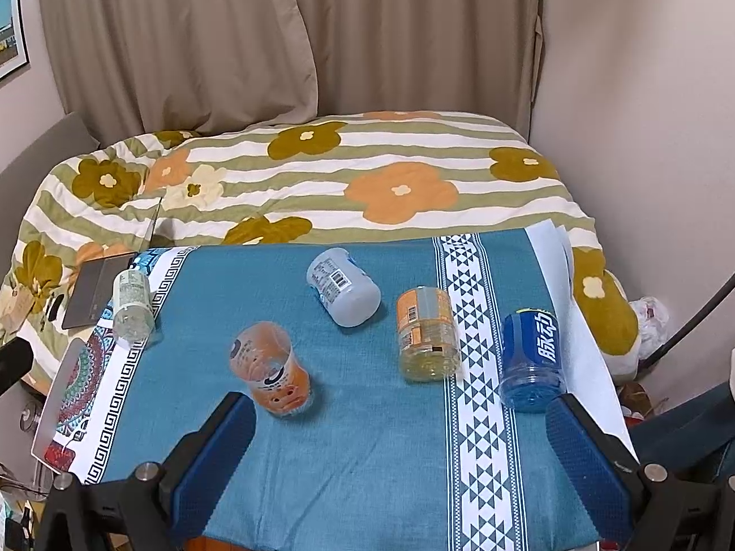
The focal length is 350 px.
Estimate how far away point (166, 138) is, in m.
1.221
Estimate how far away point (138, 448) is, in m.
0.290
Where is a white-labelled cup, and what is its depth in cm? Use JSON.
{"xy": [343, 295], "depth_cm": 35.9}
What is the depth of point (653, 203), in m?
0.688
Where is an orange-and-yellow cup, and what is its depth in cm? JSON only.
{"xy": [428, 335], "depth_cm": 32.2}
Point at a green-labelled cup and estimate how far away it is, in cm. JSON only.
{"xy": [133, 302], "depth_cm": 35.6}
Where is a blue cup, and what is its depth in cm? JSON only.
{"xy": [531, 359], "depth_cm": 29.9}
